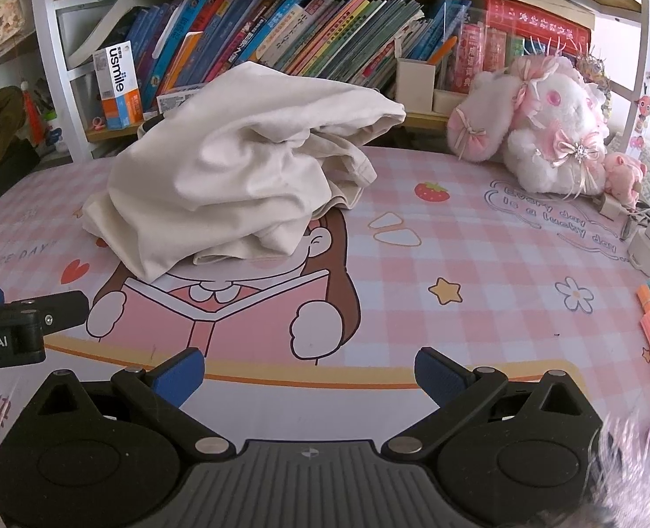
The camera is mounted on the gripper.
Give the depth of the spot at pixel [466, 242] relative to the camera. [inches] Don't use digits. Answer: Ten inches
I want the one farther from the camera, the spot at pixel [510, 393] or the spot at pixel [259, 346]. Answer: The spot at pixel [259, 346]
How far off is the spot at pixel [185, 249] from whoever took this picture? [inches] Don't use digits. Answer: Nine inches
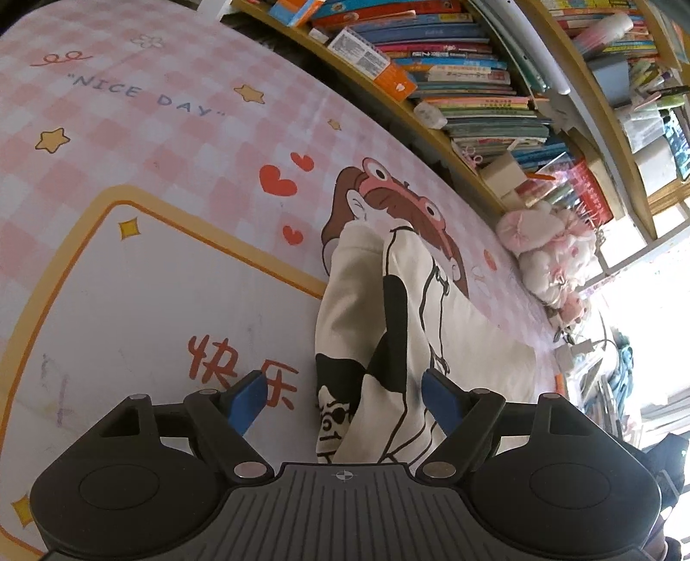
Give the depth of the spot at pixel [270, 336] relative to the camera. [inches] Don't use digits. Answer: Seven inches
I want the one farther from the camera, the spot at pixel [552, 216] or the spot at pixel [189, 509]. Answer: The spot at pixel [552, 216]
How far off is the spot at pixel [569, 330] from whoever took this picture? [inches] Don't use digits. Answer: Twenty-four inches
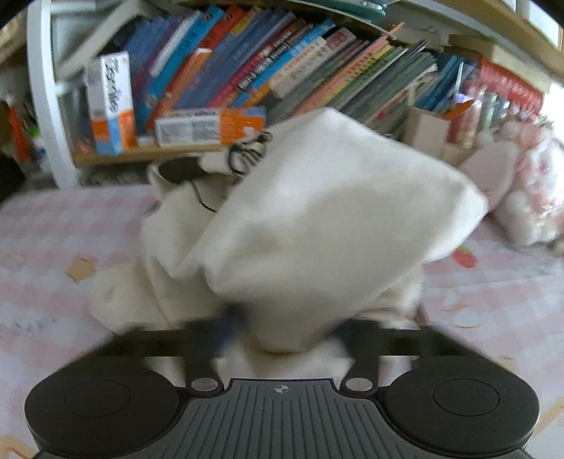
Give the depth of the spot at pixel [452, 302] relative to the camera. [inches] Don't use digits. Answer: Eight inches
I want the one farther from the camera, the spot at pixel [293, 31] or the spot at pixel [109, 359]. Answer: The spot at pixel [293, 31]
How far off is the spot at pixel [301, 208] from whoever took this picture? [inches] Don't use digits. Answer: Four inches
